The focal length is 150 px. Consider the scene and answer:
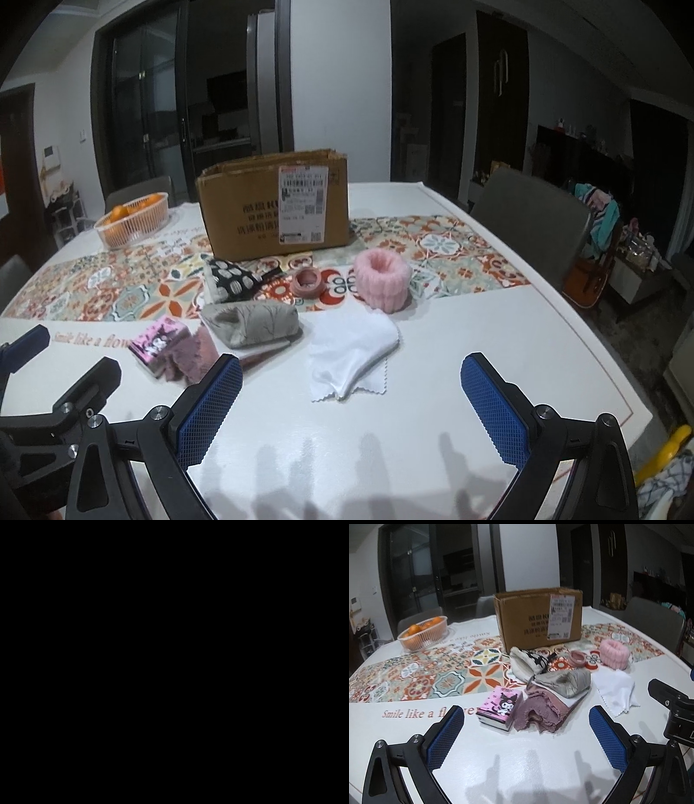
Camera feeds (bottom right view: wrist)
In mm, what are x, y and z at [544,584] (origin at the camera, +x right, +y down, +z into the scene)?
(237, -845, 1445)

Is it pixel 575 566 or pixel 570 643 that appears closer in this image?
pixel 570 643

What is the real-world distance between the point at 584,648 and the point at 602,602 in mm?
2503

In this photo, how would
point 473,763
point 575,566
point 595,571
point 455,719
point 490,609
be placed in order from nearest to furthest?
point 455,719
point 473,763
point 490,609
point 595,571
point 575,566

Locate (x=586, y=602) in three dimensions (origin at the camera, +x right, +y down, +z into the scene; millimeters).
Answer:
(1395, -1328, 2870)

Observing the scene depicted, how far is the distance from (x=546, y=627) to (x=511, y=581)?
125.7cm

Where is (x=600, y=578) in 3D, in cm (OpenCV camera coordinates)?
(137.9, -149.6, 210.9)

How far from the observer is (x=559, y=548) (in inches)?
111.24

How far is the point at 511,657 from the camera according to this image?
1.155 feet

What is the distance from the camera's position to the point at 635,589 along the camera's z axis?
1.983 m

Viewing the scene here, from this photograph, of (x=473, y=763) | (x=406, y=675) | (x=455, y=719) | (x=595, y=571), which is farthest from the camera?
(x=595, y=571)

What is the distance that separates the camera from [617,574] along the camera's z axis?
6.650 ft

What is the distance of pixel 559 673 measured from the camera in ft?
0.778

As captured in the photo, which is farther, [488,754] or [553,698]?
[553,698]

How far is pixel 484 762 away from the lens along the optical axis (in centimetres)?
17.6

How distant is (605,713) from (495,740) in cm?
17.2

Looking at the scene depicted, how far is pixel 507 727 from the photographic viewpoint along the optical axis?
0.706ft

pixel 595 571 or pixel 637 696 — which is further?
pixel 595 571

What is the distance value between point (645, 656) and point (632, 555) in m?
3.096

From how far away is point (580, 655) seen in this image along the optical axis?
0.344m

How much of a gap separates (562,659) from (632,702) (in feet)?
0.645

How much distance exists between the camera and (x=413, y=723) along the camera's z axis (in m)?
0.232

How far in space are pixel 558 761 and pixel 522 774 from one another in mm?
50
